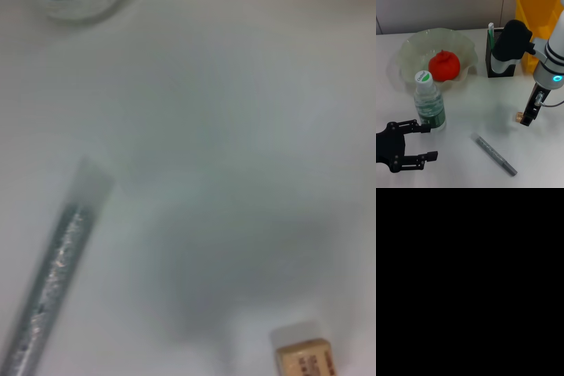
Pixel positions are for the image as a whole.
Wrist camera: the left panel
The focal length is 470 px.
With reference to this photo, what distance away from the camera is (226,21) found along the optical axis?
22.8 centimetres

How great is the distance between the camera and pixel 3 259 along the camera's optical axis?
21.4 cm

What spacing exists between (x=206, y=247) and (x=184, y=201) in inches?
0.92

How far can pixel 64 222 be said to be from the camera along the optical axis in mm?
215

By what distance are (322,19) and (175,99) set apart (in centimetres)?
8.1

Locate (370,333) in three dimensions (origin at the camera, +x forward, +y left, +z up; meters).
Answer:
(0.211, -0.081, -0.065)

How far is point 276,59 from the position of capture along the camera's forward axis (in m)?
0.226

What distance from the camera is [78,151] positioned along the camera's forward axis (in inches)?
8.67

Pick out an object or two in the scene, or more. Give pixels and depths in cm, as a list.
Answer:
- grey glittery stick (56, 274): 21.2 cm
- small tan eraser (303, 356): 20.2 cm

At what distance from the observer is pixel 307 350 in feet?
0.663

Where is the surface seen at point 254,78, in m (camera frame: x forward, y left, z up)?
(0.225, -0.031, 0.052)

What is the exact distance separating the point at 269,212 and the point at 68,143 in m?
0.098

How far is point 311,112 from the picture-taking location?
0.223m

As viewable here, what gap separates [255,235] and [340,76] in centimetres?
8.6

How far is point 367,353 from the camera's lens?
0.210 m
